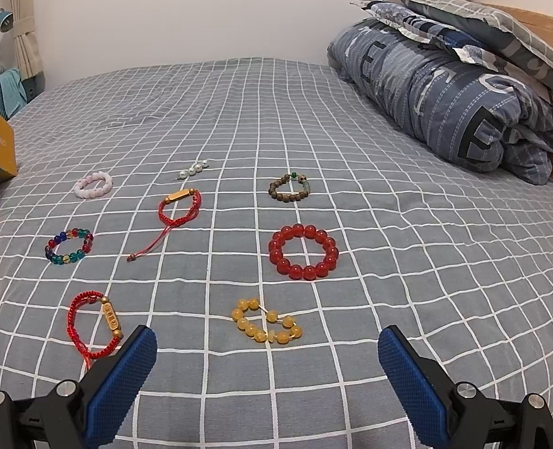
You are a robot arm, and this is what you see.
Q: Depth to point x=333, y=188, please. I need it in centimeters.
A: 39.3 cm.
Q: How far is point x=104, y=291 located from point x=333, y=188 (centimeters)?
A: 31.3 cm.
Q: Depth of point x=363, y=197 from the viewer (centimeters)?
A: 37.9 cm.
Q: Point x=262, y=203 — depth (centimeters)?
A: 35.3 cm.
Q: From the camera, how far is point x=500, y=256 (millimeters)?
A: 295 mm.
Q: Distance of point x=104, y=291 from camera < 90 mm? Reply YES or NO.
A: NO.
